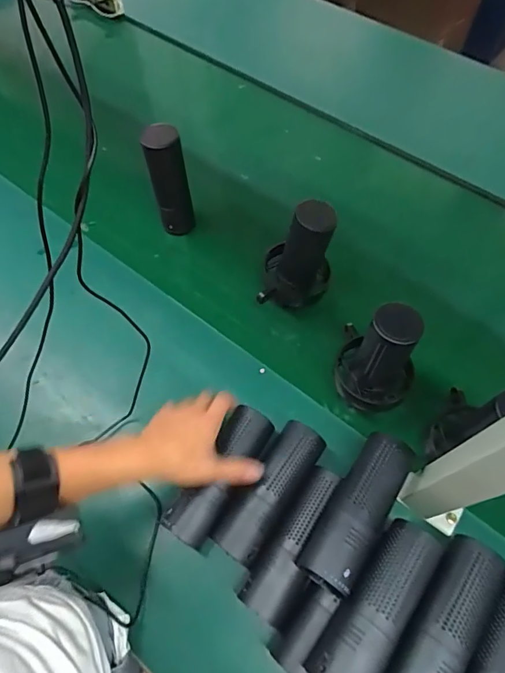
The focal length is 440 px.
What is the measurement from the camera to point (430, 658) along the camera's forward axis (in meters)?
0.378

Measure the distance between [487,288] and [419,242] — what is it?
15.4cm

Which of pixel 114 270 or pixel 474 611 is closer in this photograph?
pixel 474 611

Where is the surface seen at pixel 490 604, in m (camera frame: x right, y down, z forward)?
(0.218, 0.246, 0.407)

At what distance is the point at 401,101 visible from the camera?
1.367 metres

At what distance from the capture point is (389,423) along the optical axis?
60.0cm

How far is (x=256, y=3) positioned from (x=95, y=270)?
101.2 centimetres

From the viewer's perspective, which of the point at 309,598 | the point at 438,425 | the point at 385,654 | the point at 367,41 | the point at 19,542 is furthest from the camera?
the point at 367,41

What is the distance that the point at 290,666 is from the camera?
0.423 metres

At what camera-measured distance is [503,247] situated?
0.815 meters

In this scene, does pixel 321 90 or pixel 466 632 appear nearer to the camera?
pixel 466 632

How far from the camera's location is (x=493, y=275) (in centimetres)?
82.5

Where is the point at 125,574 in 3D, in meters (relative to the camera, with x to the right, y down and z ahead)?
(-0.145, 0.273, 0.509)

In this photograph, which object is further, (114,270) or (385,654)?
(114,270)

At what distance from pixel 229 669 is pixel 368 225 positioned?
2.457 feet

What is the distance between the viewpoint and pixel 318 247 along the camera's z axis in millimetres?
609

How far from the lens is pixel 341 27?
4.128ft

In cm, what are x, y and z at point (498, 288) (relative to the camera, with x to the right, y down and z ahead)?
(45.9, -8.9, 82.7)

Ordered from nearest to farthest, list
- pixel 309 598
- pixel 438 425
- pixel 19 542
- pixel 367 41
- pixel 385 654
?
pixel 19 542 < pixel 385 654 < pixel 309 598 < pixel 438 425 < pixel 367 41

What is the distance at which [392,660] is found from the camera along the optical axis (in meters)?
0.382

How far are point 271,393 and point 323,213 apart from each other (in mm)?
245

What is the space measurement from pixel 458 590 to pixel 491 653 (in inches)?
2.03

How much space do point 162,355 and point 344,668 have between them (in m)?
0.425
